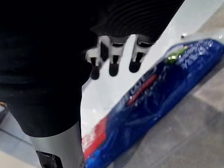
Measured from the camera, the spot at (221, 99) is nine centimetres away.
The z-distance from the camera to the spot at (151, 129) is ten centimetres.
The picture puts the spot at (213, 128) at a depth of eight centimetres.
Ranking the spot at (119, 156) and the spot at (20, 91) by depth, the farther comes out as the spot at (119, 156).
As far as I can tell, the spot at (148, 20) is nine centimetres from the camera.
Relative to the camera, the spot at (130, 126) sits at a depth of ten centimetres.
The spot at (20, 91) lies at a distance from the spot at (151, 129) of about nine centimetres.
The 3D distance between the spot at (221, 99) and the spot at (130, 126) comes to six centimetres.
